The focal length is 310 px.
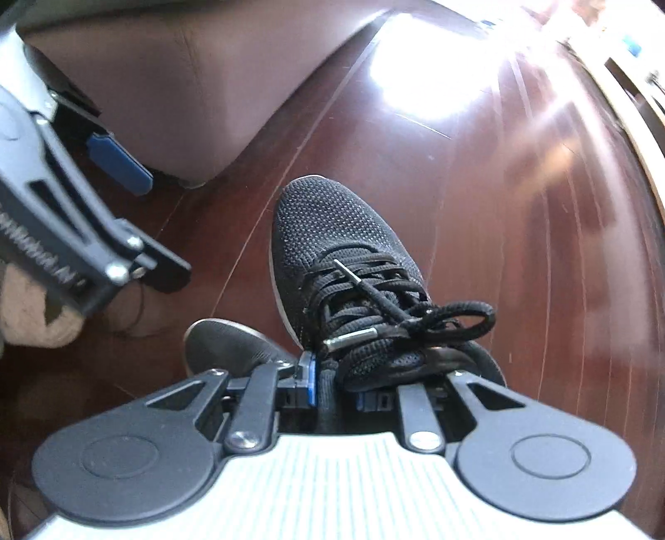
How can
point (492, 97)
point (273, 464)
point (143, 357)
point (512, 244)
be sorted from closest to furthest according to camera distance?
point (273, 464) < point (143, 357) < point (512, 244) < point (492, 97)

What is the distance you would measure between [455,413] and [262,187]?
40.8 centimetres

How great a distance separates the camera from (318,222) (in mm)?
190

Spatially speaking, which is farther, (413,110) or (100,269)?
(413,110)

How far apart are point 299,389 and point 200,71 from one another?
29.5 centimetres

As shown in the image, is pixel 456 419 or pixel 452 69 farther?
pixel 452 69

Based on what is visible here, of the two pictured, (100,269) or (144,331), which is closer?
(100,269)

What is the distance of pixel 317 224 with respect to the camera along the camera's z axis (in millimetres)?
189

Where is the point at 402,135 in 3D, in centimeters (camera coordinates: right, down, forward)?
(11.9, -25.0, 49.1)

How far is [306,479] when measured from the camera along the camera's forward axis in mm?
48

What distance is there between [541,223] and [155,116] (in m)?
0.62

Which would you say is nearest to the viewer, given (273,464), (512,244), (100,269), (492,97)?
(273,464)

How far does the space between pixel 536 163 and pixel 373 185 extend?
406mm

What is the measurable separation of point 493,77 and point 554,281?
62.5 cm

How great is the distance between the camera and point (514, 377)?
14.29 inches

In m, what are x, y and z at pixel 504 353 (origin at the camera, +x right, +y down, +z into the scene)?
(0.233, 0.100, 0.373)

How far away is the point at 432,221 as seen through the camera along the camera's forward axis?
1.418ft

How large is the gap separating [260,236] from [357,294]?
0.29 meters

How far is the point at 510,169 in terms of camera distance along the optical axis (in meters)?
0.51

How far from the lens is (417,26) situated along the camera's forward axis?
71.9 cm

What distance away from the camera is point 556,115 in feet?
2.18

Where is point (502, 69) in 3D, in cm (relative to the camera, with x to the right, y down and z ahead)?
(53.1, -66.5, 70.8)

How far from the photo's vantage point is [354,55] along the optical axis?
58.0 cm
